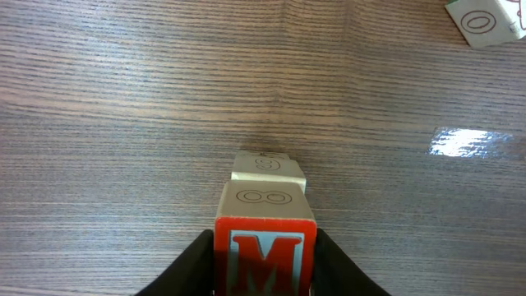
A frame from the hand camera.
The distance from the fingertips to the cream cube at (266, 164) is 41 mm.
